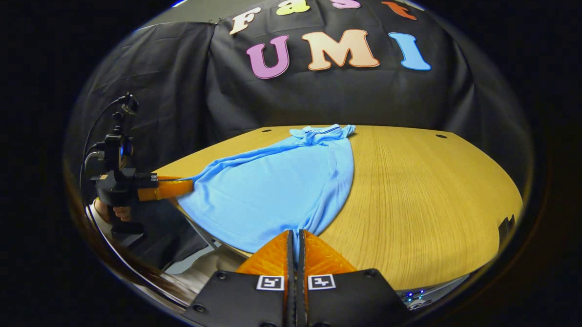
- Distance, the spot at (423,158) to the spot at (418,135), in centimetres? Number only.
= 28.4
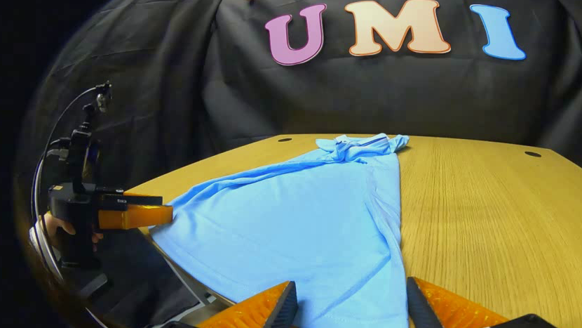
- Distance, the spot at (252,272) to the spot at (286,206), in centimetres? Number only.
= 12.8
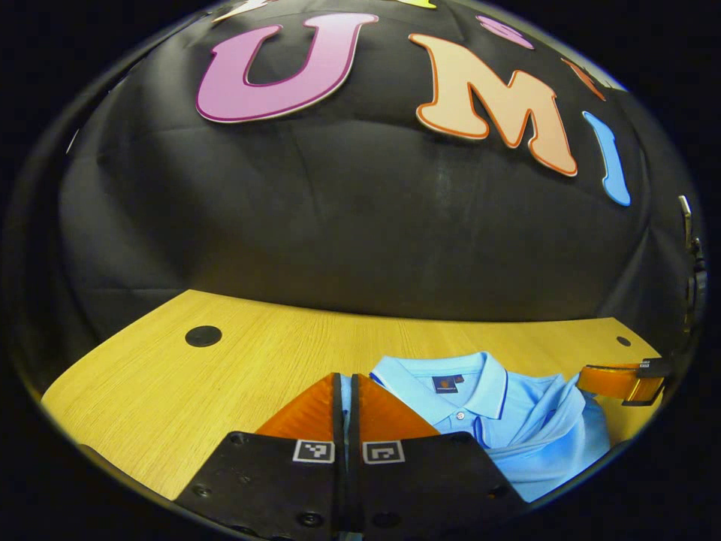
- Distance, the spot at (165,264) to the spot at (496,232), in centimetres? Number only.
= 53.5
